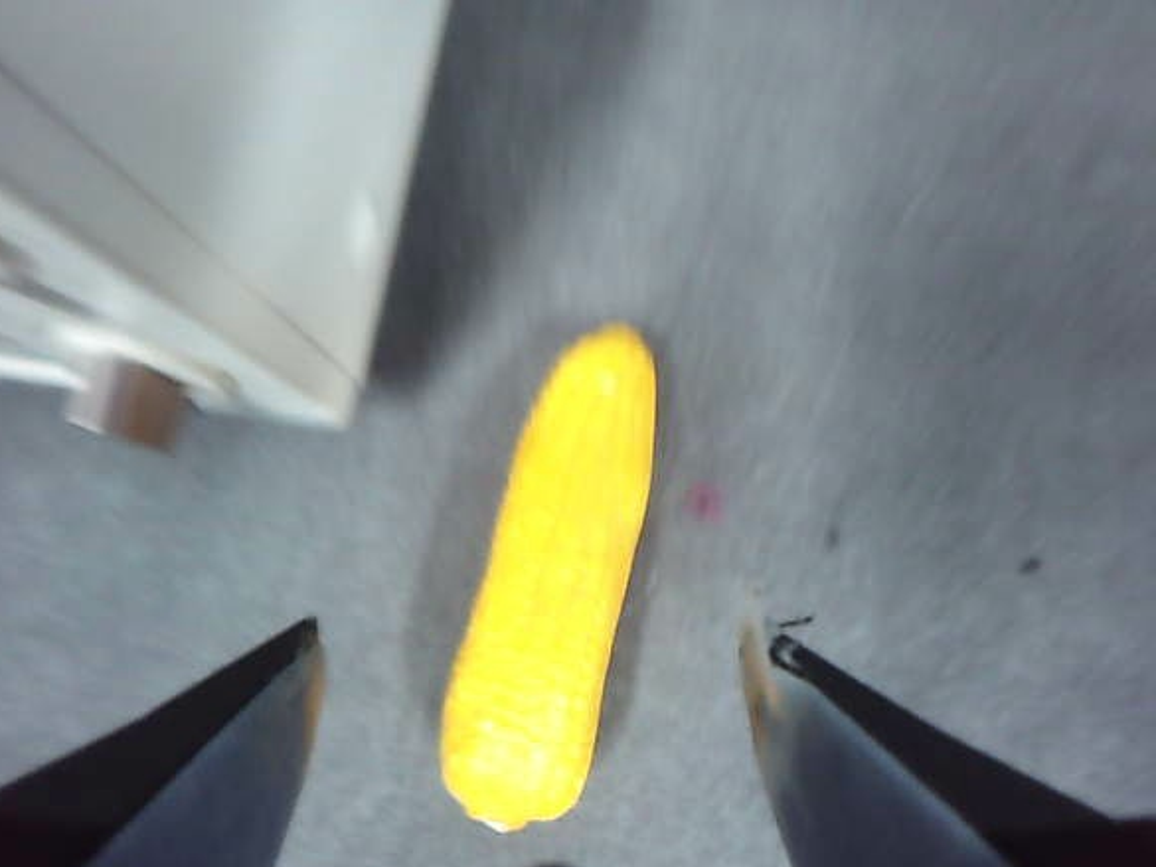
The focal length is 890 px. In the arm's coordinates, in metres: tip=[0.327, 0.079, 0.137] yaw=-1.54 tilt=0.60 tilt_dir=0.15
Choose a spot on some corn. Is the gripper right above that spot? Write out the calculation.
Corn: at (552, 561)
Going straight down, the gripper lands at: (562, 653)
Error right in the picture ~ -0.003 m
Error up in the picture ~ 0.023 m
Picture right, in the arm's axes = (cos(yaw), sin(yaw)) = (cos(-1.54), sin(-1.54)) = (0.031, -1.000)
Picture up, in the arm's axes = (-sin(yaw), cos(yaw)) = (1.000, 0.031)
Move = error right * picture right + error up * picture up = -0.003 * (0.031, -1.000) + 0.023 * (1.000, 0.031) = (0.023, 0.004) m
Goal = tip + move = (0.327, 0.079) + (0.023, 0.004) = (0.350, 0.083) m
Length of the move = sqrt(0.023**2 + 0.004**2) = 0.023 m
Lined up (within 0.02 m)? 0.023 >= 0.02, so no
